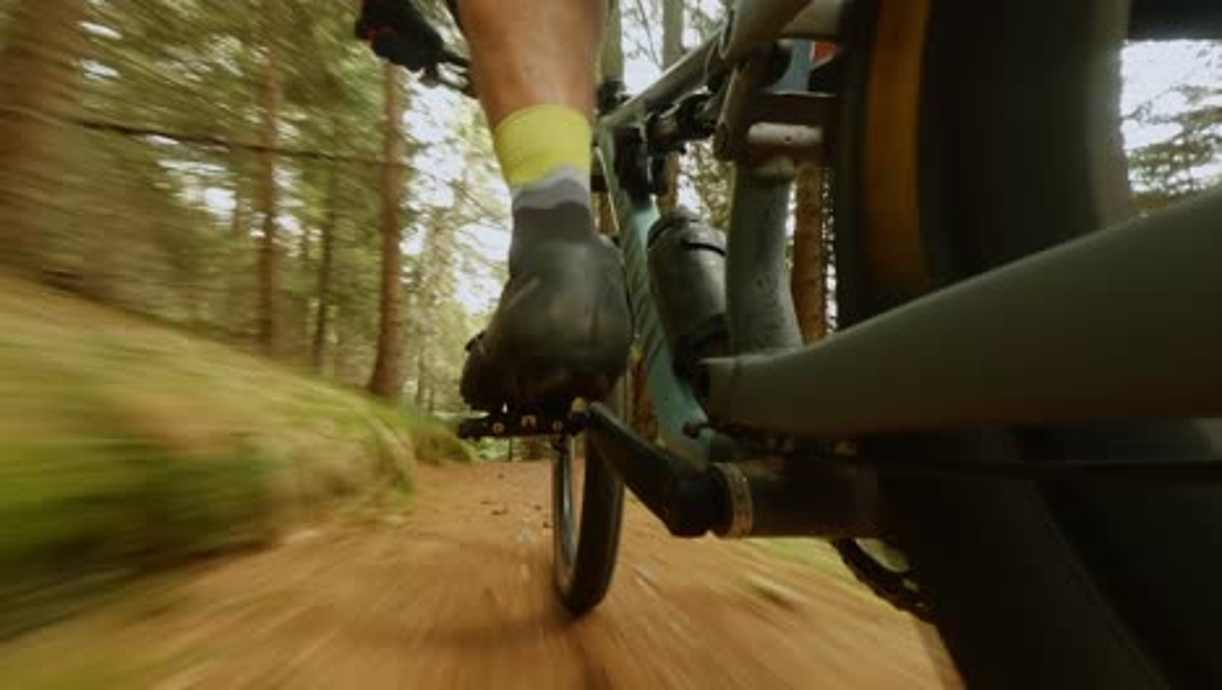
What's the z-distance of the black cycling shoe from the camera, in centimeters? Digits only.
Answer:
77.4
how wide the black cycling shoe is, in centimeters? Digits only.
Answer:
11.5
Measure the width of the yellow sock from the image. Answer in centimeters. Digits only.
Answer:
8.7
Looking at this photo, what's the depth of the yellow sock, in centimeters? Digits only.
Answer:
86.7
